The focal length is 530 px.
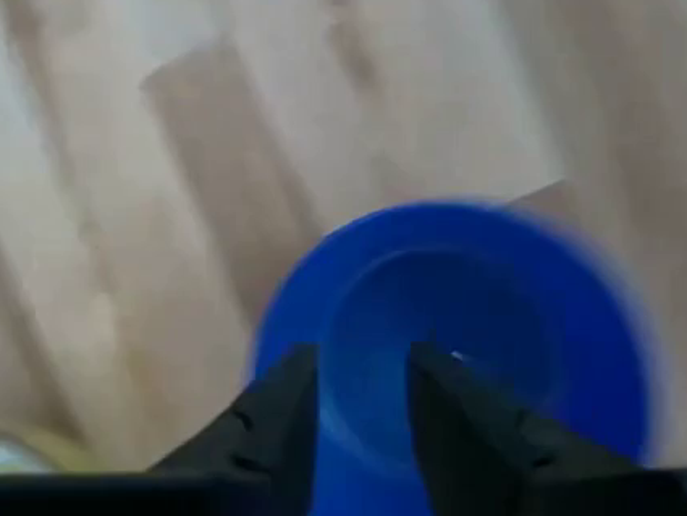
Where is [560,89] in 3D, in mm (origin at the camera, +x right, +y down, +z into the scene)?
(76, -59, 189)

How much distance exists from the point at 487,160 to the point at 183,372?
0.471 ft

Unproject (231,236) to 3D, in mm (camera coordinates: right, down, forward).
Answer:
(-44, -8, 205)

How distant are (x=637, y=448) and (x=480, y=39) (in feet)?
0.468

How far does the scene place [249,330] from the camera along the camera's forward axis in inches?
8.05

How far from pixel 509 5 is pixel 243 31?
0.323 feet

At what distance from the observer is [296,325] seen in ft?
0.548

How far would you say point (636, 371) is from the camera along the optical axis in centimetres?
14.7

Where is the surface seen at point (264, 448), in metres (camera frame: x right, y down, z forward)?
(-0.009, 0.022, 0.061)

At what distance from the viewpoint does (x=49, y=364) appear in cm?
21.6

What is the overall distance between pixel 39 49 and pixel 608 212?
9.17 inches

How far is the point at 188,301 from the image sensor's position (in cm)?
20.8

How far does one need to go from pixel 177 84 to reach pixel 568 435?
19.2 centimetres

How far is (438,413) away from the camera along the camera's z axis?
81 millimetres

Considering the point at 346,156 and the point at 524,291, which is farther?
the point at 346,156

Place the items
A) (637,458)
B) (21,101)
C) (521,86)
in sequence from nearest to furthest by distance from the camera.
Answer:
1. (637,458)
2. (521,86)
3. (21,101)

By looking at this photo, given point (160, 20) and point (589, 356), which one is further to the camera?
point (160, 20)

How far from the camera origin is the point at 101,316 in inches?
8.37

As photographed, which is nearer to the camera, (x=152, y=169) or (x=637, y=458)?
(x=637, y=458)

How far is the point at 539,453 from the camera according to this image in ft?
0.201

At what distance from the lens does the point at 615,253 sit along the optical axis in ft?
0.619

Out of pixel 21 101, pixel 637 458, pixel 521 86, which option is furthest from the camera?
pixel 21 101

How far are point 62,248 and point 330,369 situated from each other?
13.0 centimetres
